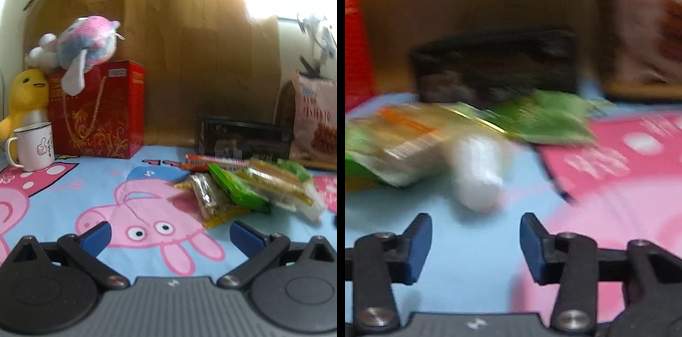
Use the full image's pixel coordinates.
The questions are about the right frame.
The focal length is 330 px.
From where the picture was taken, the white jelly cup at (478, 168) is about 215 mm away.
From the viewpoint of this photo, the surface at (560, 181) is 243 mm away.
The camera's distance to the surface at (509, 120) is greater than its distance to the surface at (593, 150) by 61 mm.
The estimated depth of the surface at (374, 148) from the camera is 227 mm.
